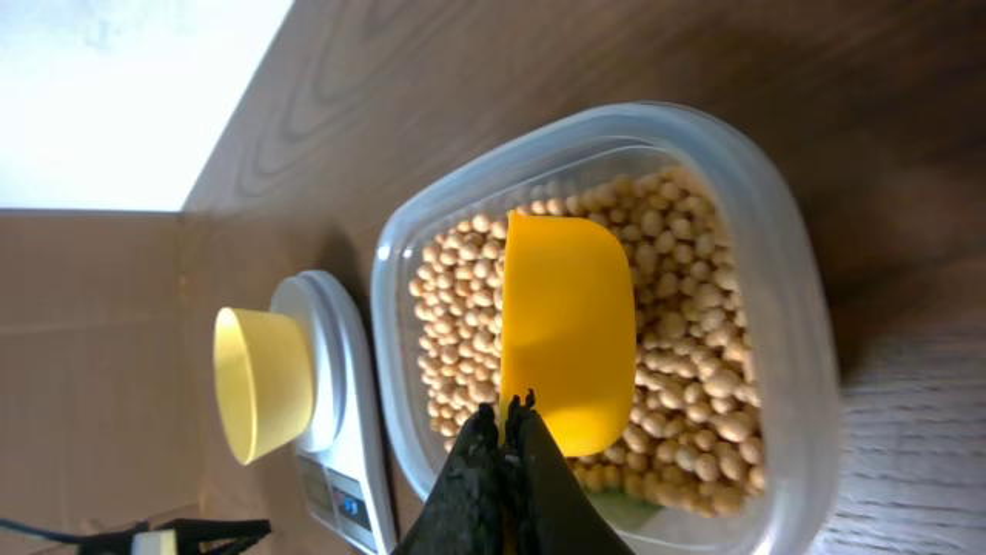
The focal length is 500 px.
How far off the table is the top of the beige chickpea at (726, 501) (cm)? 5.4 centimetres
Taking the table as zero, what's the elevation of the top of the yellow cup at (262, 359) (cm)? 8.3 centimetres
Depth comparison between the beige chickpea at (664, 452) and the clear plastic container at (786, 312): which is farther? the beige chickpea
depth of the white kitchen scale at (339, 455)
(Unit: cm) 38.5 centimetres
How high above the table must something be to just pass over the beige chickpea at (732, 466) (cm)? 5.3 centimetres
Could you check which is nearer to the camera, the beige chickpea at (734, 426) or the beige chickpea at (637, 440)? the beige chickpea at (734, 426)
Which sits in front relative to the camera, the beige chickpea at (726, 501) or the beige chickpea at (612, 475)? the beige chickpea at (726, 501)
